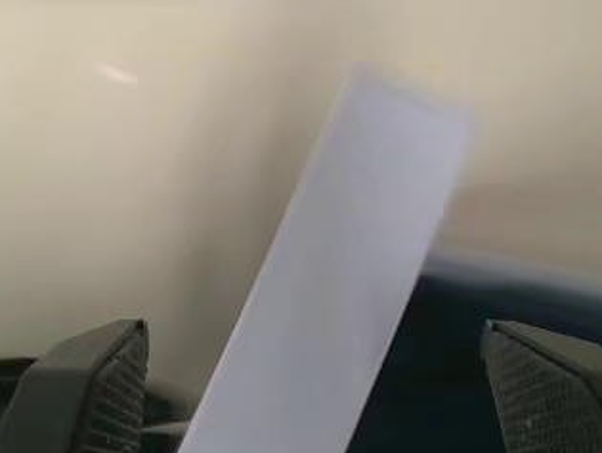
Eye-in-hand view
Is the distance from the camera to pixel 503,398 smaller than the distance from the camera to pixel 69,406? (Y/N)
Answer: N
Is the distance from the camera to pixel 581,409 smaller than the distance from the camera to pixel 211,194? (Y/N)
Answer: Y
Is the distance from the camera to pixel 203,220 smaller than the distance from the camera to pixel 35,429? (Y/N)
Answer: N
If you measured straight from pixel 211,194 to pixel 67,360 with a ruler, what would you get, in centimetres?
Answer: Approximately 20.5 cm
